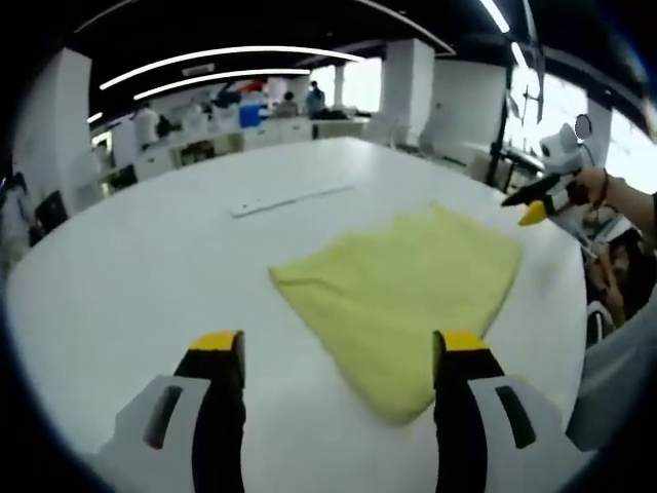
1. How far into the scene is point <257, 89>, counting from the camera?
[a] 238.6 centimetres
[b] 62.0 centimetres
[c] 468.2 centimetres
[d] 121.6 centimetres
[c] 468.2 centimetres
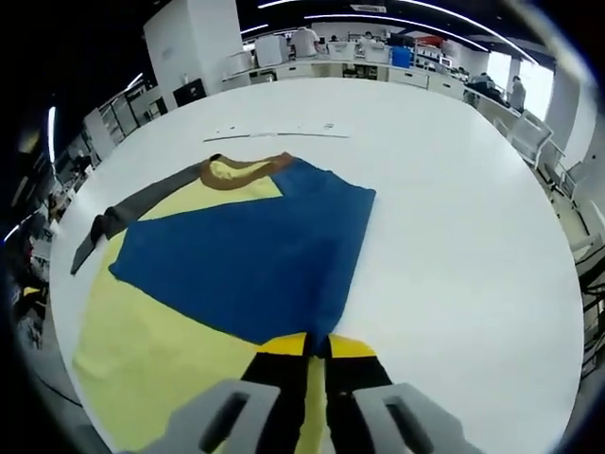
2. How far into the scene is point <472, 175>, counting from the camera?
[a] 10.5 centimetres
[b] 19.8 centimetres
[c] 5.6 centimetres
[b] 19.8 centimetres
